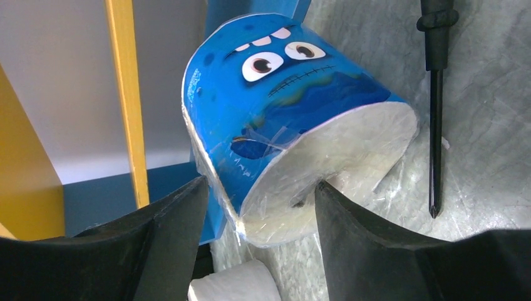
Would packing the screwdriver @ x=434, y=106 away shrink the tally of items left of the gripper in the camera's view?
no

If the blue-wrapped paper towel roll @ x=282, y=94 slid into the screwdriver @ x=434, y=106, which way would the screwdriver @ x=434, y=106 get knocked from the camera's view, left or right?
right

